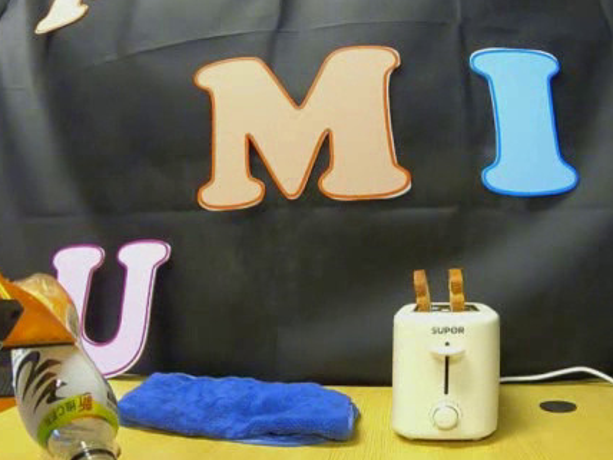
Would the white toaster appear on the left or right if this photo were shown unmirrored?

Right

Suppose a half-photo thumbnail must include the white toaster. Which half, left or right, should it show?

Right

